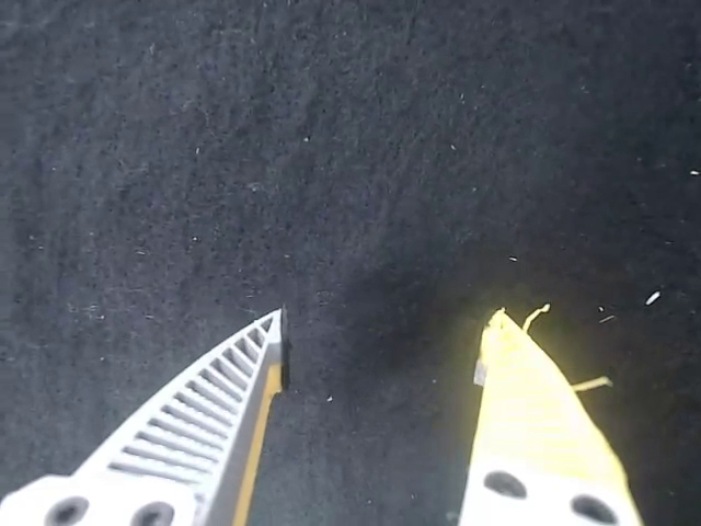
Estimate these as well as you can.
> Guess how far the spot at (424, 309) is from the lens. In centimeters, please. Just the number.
14.1
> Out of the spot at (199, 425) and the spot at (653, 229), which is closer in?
spot at (199, 425)
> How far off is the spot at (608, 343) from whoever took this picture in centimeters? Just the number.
13.7
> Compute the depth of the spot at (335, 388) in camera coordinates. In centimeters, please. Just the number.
14.4
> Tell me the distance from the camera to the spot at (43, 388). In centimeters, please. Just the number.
15.3
